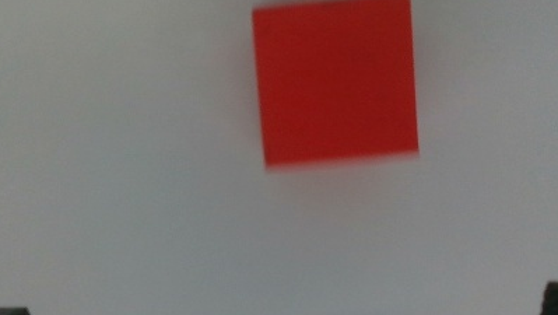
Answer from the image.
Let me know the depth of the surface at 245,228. Maybe 251 millimetres.
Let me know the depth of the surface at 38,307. Maybe 253 millimetres.
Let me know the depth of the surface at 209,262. Maybe 252 millimetres.
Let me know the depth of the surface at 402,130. Maybe 204 millimetres.
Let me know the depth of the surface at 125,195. Maybe 250 millimetres.
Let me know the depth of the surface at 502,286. Maybe 254 millimetres.
